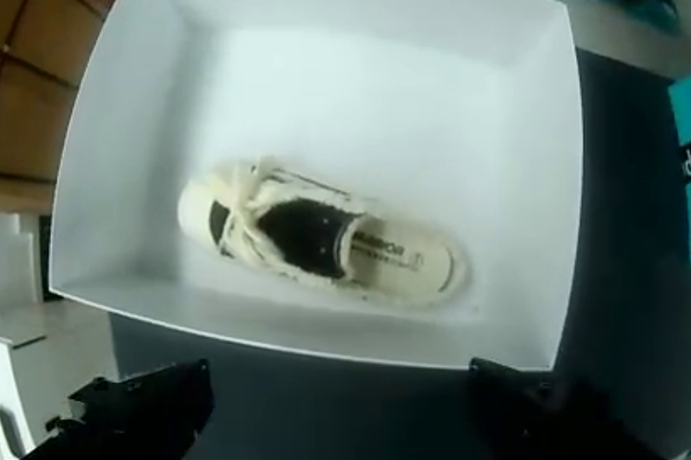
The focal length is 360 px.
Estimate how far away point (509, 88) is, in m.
0.325
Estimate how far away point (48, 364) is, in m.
1.005
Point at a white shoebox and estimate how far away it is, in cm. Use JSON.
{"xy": [407, 80], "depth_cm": 33.9}
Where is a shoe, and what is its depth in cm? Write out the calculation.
Pixel: (265, 214)
Endpoints: (302, 284), (341, 191)
Apparent span = √((341 − 302)² + (284 − 191)²) = 101 px
Real span ≈ 7.7 cm
Distance = focal length × real span ÷ apparent span = 360 × 7.7 ÷ 101 = 27.4 cm
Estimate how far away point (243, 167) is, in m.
0.280
